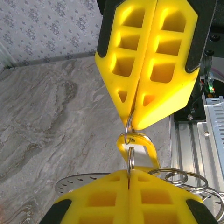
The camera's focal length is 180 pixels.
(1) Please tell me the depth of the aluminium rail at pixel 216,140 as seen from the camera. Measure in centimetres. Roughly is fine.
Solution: 36
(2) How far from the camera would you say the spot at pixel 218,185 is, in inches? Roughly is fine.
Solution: 12
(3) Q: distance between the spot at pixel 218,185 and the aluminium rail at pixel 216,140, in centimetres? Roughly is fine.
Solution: 9
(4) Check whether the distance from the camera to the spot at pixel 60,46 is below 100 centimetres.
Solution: Yes
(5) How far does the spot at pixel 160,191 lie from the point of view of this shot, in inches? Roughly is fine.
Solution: 3
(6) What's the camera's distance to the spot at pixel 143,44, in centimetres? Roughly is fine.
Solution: 9
